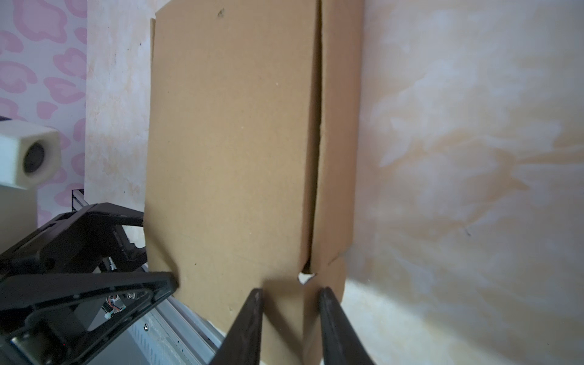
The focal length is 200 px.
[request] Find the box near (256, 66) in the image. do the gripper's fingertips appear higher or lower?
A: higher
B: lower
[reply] B
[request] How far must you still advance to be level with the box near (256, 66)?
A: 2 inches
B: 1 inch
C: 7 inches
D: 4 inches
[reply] A
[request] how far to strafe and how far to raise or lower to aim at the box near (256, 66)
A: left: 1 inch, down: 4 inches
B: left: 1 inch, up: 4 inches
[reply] B
